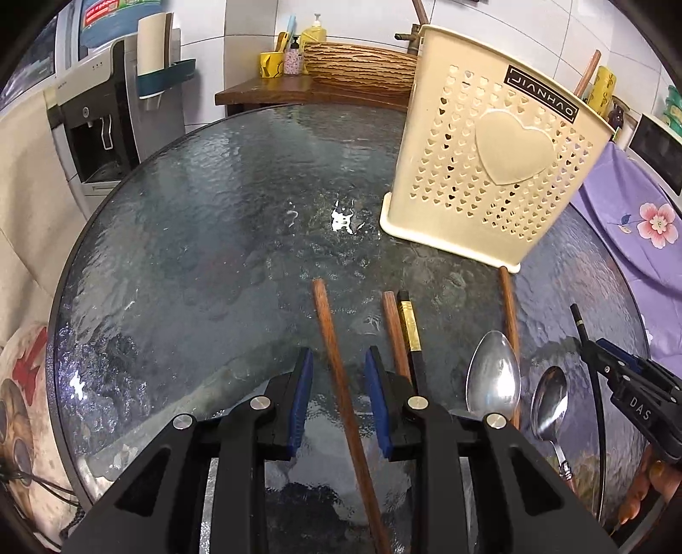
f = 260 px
the spot at pixel (555, 337) z distance from camera	15.9 cm
camera-to-cream perforated utensil holder at pixel (490, 171) distance	13.5 cm
camera range to the brown wooden chopstick at pixel (337, 367)	13.2 cm
the black gold-banded chopstick at pixel (411, 337) distance from lens	14.0 cm
more distant: the spot at pixel (303, 91) or the spot at pixel (201, 442)	the spot at pixel (303, 91)
